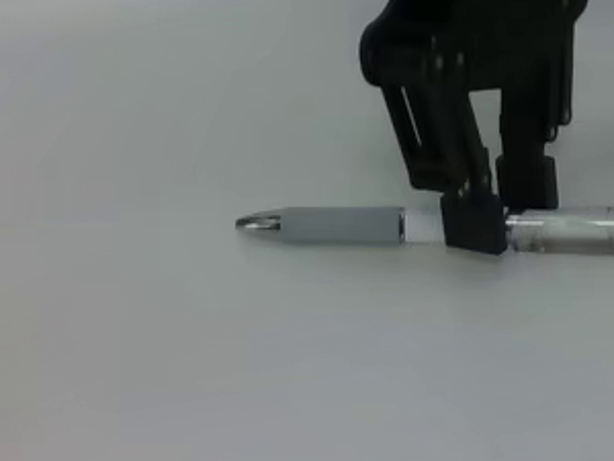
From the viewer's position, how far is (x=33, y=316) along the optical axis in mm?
390

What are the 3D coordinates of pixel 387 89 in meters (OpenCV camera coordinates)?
(0.023, -0.040, 0.345)

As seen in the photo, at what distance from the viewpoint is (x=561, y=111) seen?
1.236 feet

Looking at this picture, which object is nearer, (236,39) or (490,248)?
(490,248)

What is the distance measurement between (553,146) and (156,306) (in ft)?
0.480

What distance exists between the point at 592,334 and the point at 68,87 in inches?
9.37

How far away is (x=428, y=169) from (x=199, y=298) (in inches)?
3.21

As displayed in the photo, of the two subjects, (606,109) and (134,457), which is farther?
(606,109)

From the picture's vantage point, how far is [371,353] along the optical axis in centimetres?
36.0

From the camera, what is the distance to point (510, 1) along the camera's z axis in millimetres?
333

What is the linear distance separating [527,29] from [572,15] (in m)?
0.018

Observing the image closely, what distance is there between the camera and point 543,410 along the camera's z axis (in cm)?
33.6

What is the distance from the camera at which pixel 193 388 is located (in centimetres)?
35.8

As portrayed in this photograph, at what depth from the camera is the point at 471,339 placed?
359mm

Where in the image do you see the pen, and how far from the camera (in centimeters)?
[426,226], 39.3 centimeters

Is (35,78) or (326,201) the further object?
(35,78)

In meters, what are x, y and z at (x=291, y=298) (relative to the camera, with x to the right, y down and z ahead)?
(-0.005, 0.021, 0.382)

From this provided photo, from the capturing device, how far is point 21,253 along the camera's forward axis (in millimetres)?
415
